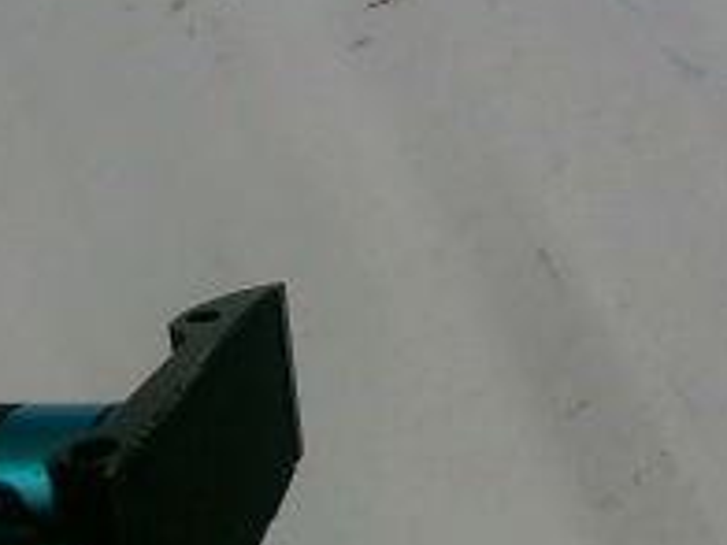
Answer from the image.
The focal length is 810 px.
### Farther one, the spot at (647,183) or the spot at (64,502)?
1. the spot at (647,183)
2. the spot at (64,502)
1

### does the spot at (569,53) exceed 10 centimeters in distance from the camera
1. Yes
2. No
1

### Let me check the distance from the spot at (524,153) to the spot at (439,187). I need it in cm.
2.7 centimeters

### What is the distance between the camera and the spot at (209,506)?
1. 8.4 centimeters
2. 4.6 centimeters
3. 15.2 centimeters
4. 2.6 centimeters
1

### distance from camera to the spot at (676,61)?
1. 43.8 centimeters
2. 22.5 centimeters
2

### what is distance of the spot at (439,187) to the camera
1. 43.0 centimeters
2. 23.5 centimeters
2

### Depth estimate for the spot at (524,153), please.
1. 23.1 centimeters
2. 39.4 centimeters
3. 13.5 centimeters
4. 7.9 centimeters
1

